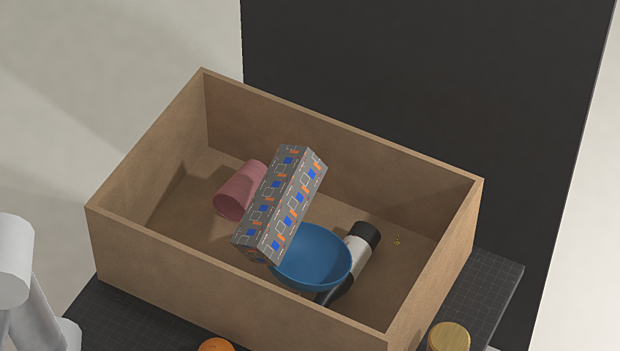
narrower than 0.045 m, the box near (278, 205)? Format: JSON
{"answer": false}

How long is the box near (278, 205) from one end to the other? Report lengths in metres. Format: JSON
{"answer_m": 0.23}

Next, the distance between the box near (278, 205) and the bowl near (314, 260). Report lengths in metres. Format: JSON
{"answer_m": 0.19}

